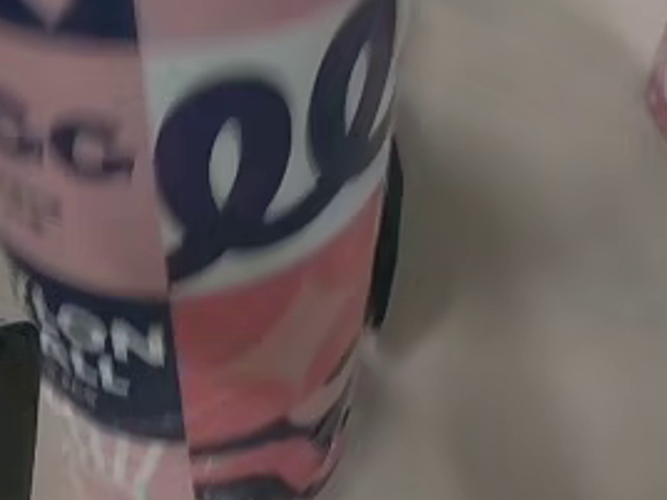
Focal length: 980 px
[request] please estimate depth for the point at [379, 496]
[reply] 21.2 cm
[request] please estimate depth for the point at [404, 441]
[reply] 22.0 cm
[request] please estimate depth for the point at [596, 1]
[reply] 33.4 cm
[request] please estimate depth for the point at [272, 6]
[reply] 10.7 cm
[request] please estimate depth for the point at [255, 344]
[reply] 14.9 cm
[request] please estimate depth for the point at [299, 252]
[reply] 13.9 cm
